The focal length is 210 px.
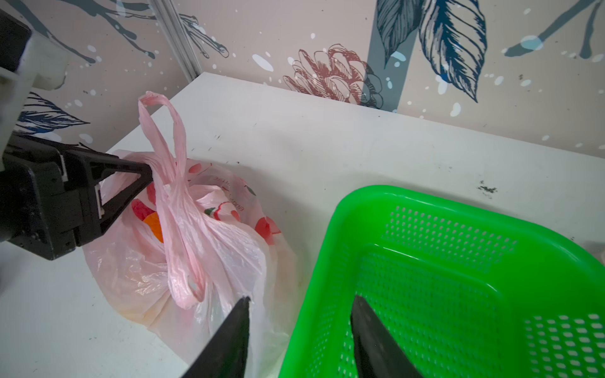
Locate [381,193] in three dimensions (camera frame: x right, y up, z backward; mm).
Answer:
(99, -9, -264)

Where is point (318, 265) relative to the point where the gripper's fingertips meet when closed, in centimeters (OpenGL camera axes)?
(1.8, -2.7, -12.8)

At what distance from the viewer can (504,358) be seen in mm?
239

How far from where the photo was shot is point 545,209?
33.5 centimetres

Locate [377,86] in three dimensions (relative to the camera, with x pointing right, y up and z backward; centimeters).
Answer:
(17.4, 21.5, -48.8)

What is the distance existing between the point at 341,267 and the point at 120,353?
31.0 centimetres

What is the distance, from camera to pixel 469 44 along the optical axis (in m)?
0.371

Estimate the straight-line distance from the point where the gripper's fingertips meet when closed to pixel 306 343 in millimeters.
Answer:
124

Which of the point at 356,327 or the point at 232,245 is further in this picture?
the point at 232,245

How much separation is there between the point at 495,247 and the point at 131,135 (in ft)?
2.418

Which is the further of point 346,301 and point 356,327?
point 346,301

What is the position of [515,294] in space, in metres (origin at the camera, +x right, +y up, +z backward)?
(0.259, -0.124, -0.257)

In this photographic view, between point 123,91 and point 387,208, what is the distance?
2.299ft

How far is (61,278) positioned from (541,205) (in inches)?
30.74

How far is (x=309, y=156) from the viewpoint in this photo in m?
0.442

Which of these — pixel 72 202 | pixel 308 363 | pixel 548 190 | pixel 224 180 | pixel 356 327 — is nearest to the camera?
pixel 356 327

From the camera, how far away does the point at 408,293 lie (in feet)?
0.930

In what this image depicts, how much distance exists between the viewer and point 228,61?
0.629 metres

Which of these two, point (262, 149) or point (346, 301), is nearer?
point (346, 301)

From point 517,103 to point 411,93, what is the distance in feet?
0.597

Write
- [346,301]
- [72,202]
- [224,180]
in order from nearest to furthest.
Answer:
[72,202] → [346,301] → [224,180]

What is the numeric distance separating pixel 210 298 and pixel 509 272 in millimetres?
344

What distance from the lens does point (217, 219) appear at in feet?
0.707

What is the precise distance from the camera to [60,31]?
0.435m

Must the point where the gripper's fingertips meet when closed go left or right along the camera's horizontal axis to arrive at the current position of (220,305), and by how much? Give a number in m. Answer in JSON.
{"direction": "left", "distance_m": 0.080}

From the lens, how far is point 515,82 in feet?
1.236

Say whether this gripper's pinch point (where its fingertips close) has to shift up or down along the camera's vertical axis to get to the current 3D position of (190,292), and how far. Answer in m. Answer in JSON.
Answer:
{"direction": "down", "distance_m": 0.046}
